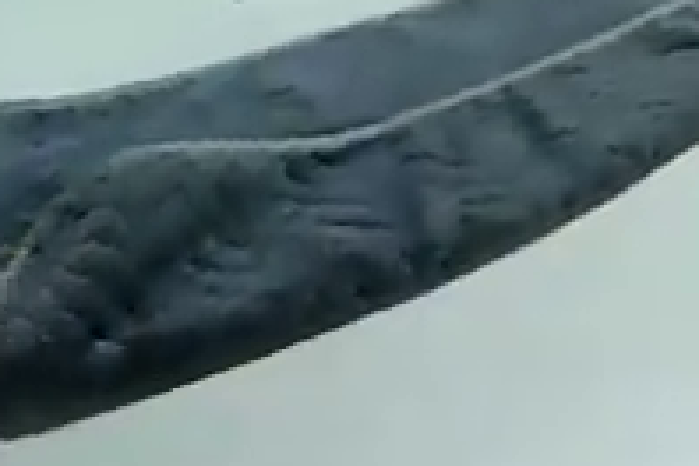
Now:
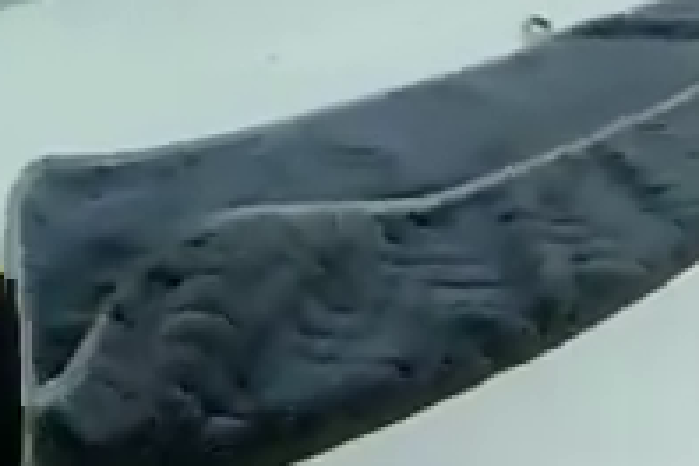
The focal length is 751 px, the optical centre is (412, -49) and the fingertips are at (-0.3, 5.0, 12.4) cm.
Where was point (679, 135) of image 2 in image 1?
[592, 80]
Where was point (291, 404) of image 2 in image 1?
[172, 332]
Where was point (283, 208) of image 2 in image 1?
[190, 146]
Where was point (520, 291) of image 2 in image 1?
[405, 232]
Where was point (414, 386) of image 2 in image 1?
[288, 319]
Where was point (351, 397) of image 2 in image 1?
[233, 326]
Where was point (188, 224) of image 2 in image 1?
[103, 162]
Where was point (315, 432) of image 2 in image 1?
[193, 359]
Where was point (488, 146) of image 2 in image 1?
[405, 87]
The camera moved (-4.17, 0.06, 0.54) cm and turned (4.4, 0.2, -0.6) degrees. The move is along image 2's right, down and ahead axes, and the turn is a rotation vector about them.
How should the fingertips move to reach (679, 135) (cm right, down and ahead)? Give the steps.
Match in image 1: (592, 80)
Lens distortion: too large to triangulate
Estimated depth ≈ 32.7 cm
Right of the camera ≈ 12.4 cm
Down from the camera ≈ 8.6 cm
From the fingertips = (right, down, depth) - fingertips = (12.4, 8.6, 32.7) - (-0.3, 5.0, 12.4) = (12.7, 3.6, 20.3) cm
Would closing now pinch that exact spot? no
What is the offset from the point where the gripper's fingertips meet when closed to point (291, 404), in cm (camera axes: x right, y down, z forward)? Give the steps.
Match in image 1: (172, 332)
Lens distortion: too large to triangulate
Estimated depth ≈ 18.9 cm
Right of the camera ≈ -3.6 cm
Down from the camera ≈ 13.3 cm
From the fingertips = (right, down, depth) - fingertips = (-3.6, 13.3, 18.9) - (-0.3, 5.0, 12.4) = (-3.3, 8.3, 6.5) cm
Would closing now pinch that exact spot? no
